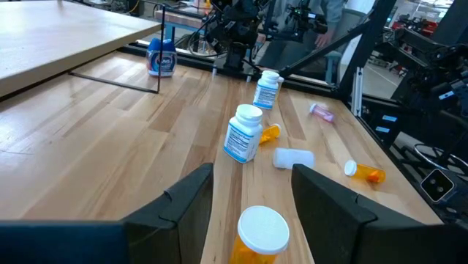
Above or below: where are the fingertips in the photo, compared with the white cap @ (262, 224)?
The fingertips appear above the white cap @ (262, 224) in the photo.

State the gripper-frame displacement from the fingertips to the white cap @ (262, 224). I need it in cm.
The white cap @ (262, 224) is 1.3 cm right, 8.8 cm down and 7.0 cm forward.

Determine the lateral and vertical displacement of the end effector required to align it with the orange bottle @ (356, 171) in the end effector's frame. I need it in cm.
The in-plane displacement from the gripper axis to the orange bottle @ (356, 171) amounts to 19.8 cm right and 14.4 cm down.

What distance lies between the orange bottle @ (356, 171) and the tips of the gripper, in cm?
My estimate: 36.0 cm.

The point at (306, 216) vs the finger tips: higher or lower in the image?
In the image, the point at (306, 216) appears lower than the finger tips.

